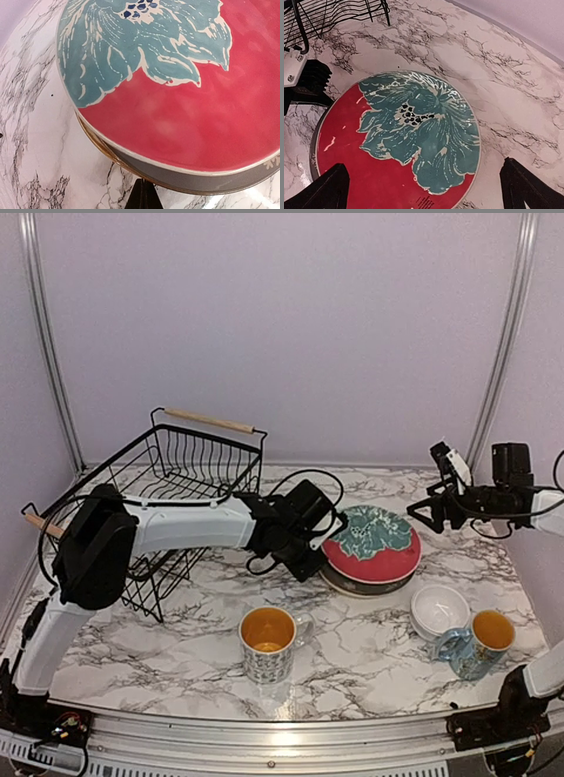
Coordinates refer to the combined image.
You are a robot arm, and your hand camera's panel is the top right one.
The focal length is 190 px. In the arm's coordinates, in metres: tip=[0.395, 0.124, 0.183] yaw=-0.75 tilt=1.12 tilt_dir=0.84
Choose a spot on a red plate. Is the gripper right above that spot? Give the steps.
Red plate: pixel (409, 134)
Where the gripper would land: (429, 189)
Error right in the picture: about -0.024 m
Error up in the picture: about 0.072 m
Picture right, in the arm's axes = (cos(yaw), sin(yaw)) = (cos(-0.75), sin(-0.75)) = (0.732, -0.682)
Picture up, in the arm's axes = (-sin(yaw), cos(yaw)) = (0.682, 0.732)
Move = error right * picture right + error up * picture up = -0.024 * (0.732, -0.682) + 0.072 * (0.682, 0.732) = (0.032, 0.069) m
Target = tip + move = (0.395, 0.124) + (0.032, 0.069) = (0.427, 0.193) m
Distance to move = sqrt(0.032^2 + 0.069^2) = 0.076 m
Lined up (within 0.02 m)? 0.076 >= 0.02, so no
